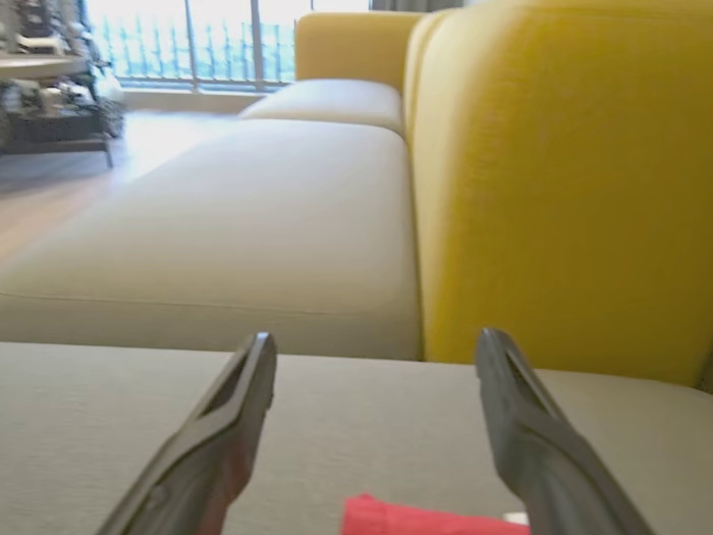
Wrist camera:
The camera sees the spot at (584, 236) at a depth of 414 millimeters.
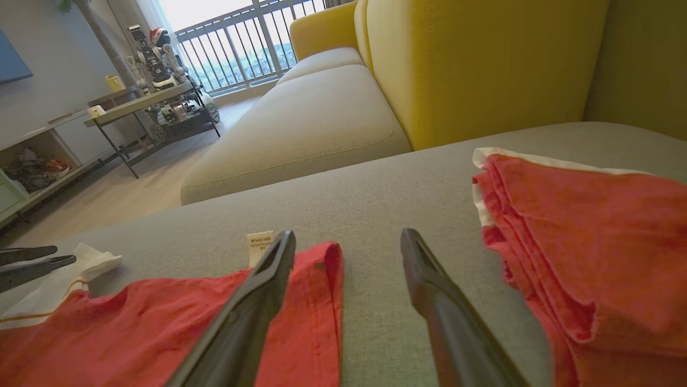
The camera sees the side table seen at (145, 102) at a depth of 1679 millimeters.
